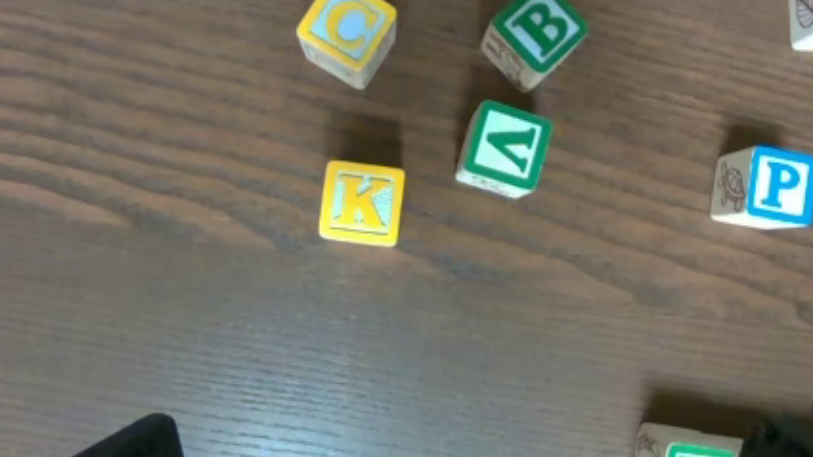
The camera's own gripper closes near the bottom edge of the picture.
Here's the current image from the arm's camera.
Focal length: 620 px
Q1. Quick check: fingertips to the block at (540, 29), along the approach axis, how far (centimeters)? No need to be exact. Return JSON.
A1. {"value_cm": 19}

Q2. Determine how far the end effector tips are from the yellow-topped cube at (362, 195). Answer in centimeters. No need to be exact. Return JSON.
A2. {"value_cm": 16}

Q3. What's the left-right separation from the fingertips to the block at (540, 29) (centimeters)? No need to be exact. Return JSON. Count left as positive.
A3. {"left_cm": -3}

